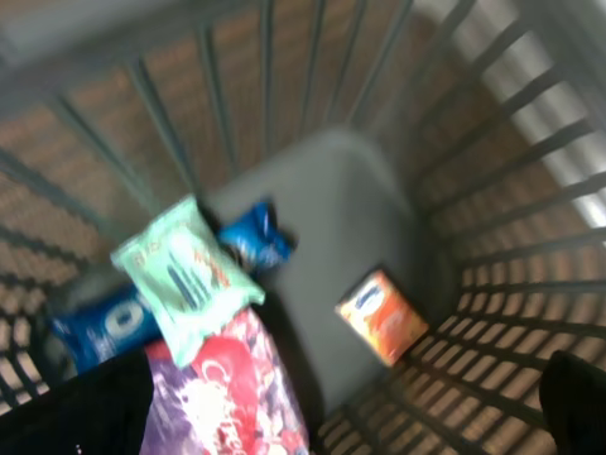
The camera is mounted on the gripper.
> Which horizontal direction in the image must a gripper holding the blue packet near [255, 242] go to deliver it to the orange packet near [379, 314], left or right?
right
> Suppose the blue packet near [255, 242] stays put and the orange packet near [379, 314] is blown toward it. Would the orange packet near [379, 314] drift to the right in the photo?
no
